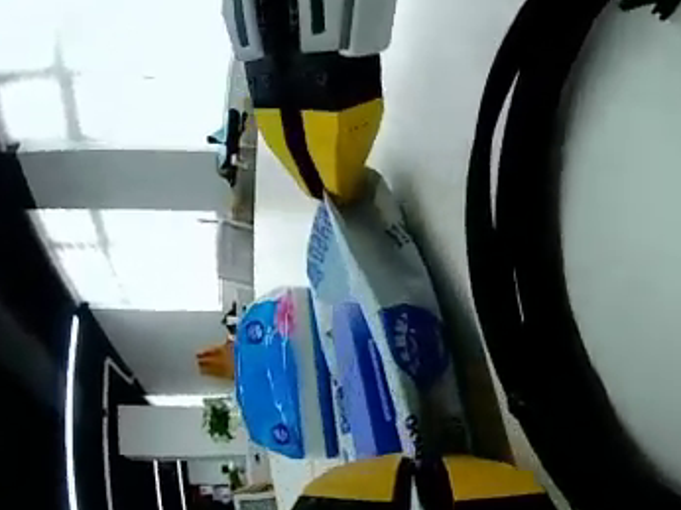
### Compare the depth of the spot at pixel (223, 353) and the spot at pixel (302, 335); which is closer to the camera?
spot at pixel (302, 335)

### Find the distance between the spot at pixel (573, 73) and the camera. Give it in m. Roughly is fine. Leave out the unit.
0.1

### Compute the depth of the spot at pixel (308, 394) in camera coordinates. Give it in m. Roughly is fine. Leave out the unit.
0.3

### From where this photo was taken, how far away is the spot at pixel (138, 272) (m)? Roughly is fine. Leave out the unit.
4.1

### distance from the spot at pixel (113, 152) to the spot at pixel (138, 272) (m)? Roughly is fine. Leave out the unit.
1.7

### Is the spot at pixel (113, 152) less than 2 m out from the lens? Reply YES or NO.
NO

### For this image, determine the depth of the spot at pixel (89, 349). Give it in m. Roughly is fine. Leave out the unit.
4.4

